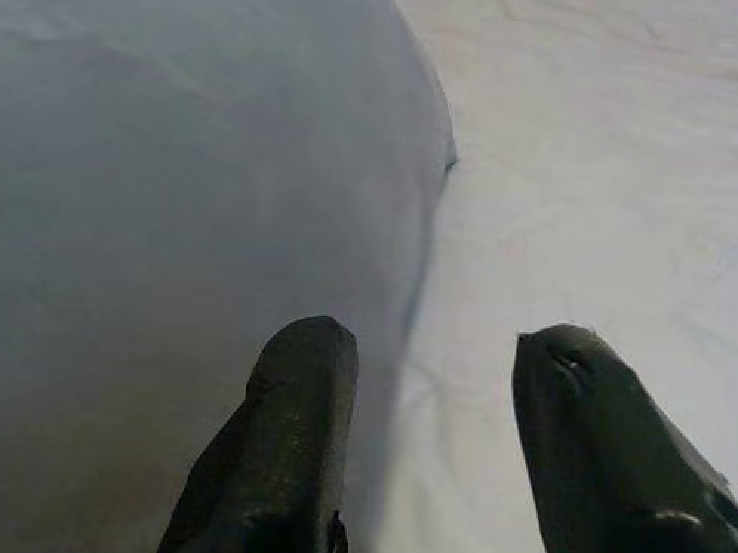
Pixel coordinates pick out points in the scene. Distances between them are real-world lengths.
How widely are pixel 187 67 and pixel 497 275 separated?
0.788 feet

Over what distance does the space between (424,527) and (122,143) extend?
17.5 cm

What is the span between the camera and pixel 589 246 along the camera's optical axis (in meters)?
0.383

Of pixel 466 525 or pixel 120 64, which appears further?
pixel 466 525

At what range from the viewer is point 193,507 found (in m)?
0.063

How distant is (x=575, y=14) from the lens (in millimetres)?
822

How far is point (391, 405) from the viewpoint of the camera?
11.03 inches

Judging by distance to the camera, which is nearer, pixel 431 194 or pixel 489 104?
pixel 431 194

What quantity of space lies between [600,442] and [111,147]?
121 mm

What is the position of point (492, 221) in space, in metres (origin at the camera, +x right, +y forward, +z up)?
(0.084, 0.410, 0.036)

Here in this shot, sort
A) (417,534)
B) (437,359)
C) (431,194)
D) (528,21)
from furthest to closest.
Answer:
(528,21), (431,194), (437,359), (417,534)

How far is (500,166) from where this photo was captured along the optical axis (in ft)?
1.560

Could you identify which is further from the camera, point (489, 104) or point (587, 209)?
point (489, 104)

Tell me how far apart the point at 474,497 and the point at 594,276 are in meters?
0.172

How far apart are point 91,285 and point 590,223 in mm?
347

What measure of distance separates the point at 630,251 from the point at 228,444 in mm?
359

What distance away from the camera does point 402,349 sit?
0.309 meters

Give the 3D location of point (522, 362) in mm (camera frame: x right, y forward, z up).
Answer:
(25, 97, -14)

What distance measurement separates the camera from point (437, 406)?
279 millimetres

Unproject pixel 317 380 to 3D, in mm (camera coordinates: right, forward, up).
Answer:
(-6, 76, -13)

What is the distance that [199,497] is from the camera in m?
0.063

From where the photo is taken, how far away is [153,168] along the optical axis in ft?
0.477

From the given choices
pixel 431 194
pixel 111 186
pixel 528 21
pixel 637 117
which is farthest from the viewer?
pixel 528 21
